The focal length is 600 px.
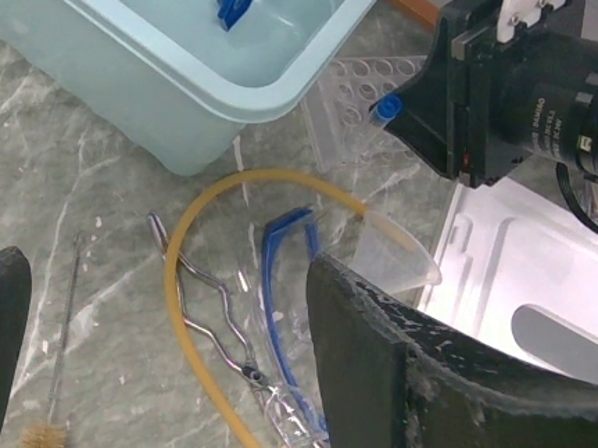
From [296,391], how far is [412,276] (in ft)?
0.389

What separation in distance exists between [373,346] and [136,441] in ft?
0.907

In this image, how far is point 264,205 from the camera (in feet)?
1.353

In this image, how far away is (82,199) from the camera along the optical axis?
0.366 m

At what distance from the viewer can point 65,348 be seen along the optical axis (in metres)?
0.335

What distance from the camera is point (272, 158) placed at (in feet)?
1.401

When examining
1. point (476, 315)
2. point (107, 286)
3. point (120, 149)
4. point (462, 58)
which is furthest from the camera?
point (476, 315)

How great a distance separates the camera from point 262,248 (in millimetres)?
401

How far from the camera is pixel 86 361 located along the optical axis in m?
0.337

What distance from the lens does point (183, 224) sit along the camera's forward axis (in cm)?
37.4

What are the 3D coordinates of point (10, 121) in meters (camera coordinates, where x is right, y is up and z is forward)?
(-0.188, 0.067, 0.363)

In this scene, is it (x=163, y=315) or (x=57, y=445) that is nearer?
(x=57, y=445)

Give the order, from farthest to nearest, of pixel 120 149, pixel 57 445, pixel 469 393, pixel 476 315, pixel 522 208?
1. pixel 522 208
2. pixel 476 315
3. pixel 120 149
4. pixel 57 445
5. pixel 469 393

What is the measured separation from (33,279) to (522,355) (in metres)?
0.319

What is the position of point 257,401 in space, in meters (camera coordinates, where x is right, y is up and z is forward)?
(-0.026, -0.107, 0.368)

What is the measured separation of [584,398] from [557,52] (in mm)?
253

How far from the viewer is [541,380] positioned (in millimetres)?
83

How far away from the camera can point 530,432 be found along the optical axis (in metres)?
0.058

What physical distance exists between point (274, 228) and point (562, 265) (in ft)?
0.702

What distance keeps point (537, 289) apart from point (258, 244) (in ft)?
0.655

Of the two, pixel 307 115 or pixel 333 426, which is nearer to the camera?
pixel 333 426

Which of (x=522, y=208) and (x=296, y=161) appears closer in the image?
(x=296, y=161)

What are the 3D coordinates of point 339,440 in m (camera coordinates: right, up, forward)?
(0.007, -0.042, 0.122)
